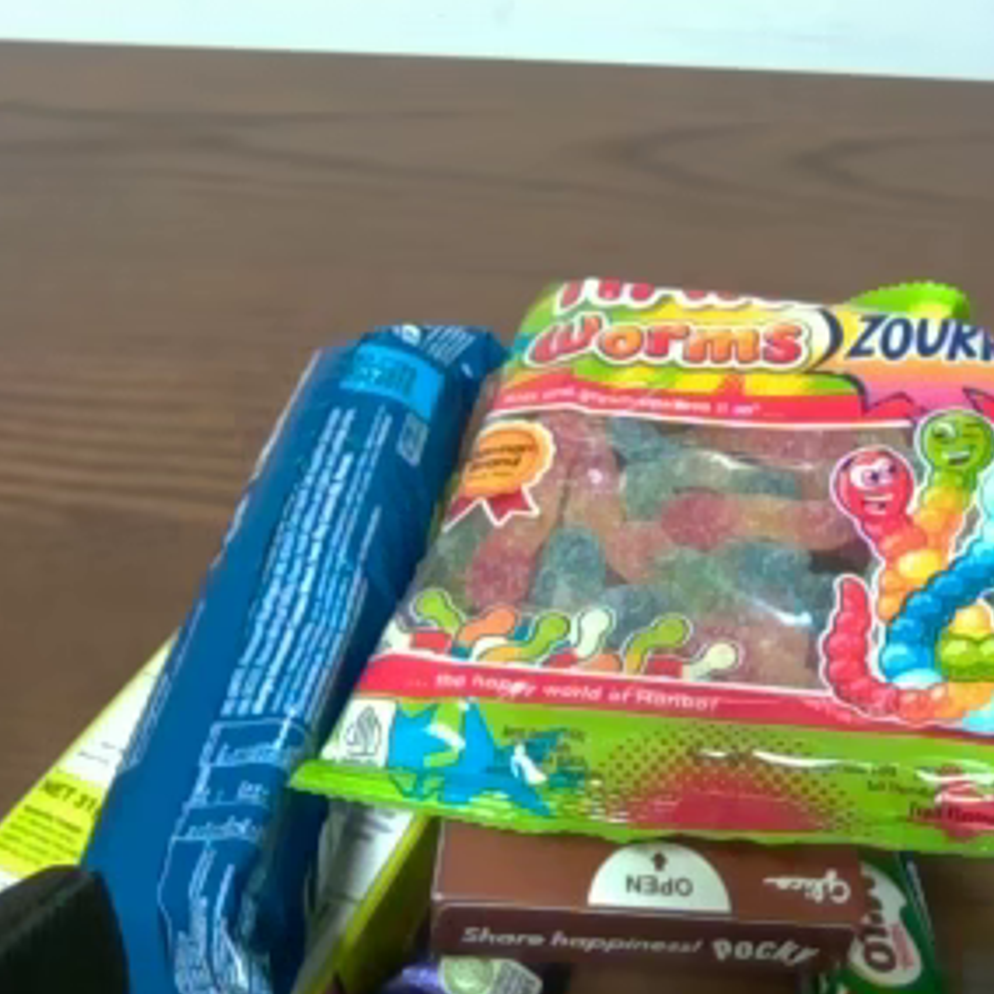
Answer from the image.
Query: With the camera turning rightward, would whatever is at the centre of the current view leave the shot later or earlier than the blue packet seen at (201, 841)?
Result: later
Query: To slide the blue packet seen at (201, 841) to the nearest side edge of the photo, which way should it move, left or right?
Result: left
